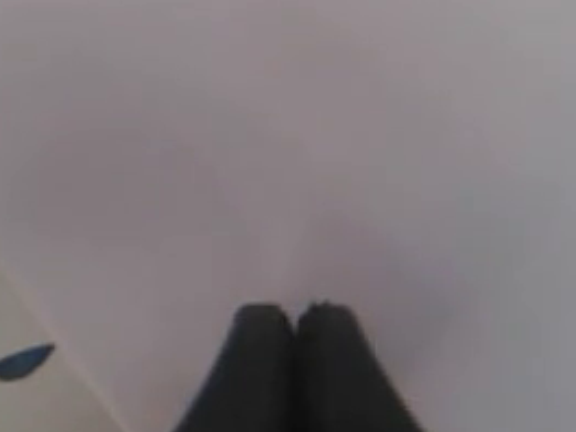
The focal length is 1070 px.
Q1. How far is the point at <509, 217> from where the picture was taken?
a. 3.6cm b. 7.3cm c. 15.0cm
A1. c

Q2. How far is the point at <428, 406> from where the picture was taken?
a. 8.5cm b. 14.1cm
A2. b

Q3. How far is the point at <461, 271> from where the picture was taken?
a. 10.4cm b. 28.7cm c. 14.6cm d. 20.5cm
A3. c

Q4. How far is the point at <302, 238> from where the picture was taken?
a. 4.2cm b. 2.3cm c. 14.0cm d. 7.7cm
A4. c

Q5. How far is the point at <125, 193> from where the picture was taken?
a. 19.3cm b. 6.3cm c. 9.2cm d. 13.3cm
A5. d

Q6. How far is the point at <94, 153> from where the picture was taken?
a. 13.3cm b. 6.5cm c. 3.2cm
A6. a

